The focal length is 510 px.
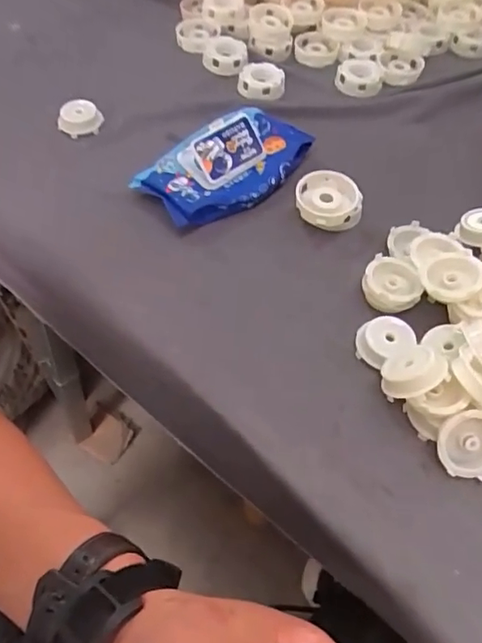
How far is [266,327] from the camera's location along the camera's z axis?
0.489 m

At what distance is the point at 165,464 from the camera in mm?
1120

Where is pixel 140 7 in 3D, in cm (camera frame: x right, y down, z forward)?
(-15.6, -48.7, 78.2)

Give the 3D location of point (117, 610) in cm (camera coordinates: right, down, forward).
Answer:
(-5.6, 13.2, 23.5)

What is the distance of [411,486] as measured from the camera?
1.348ft

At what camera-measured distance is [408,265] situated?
50.5cm

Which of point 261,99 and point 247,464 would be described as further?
point 261,99

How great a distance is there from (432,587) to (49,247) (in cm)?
45.9

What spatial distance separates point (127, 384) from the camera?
1.780ft

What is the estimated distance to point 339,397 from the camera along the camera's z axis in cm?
45.2

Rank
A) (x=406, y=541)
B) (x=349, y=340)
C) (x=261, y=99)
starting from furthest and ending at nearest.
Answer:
1. (x=261, y=99)
2. (x=349, y=340)
3. (x=406, y=541)

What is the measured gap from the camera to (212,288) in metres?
0.522

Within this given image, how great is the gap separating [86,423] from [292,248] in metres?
0.720

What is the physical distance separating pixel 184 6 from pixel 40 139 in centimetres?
32.6

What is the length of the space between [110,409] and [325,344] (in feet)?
2.482

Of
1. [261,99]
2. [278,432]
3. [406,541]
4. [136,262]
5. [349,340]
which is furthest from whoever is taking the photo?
[261,99]

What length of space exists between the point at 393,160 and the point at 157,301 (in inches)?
15.54

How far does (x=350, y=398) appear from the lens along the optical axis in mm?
452

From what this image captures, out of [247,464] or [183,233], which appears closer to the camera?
[247,464]

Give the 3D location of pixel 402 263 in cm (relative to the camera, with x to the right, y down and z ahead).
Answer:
(15.6, -5.6, 50.6)

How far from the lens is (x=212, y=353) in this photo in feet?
1.543
